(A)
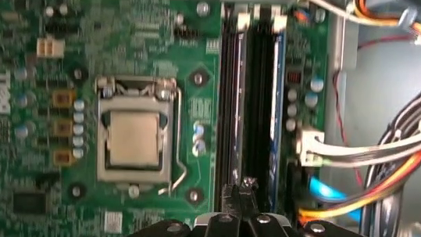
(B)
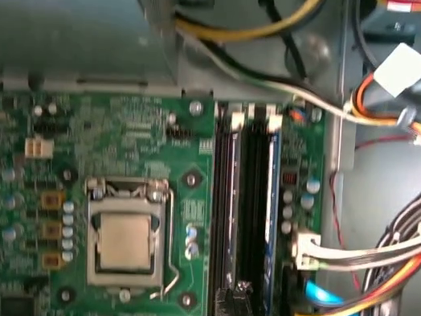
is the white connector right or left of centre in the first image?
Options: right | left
right
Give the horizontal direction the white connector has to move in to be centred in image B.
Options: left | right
left
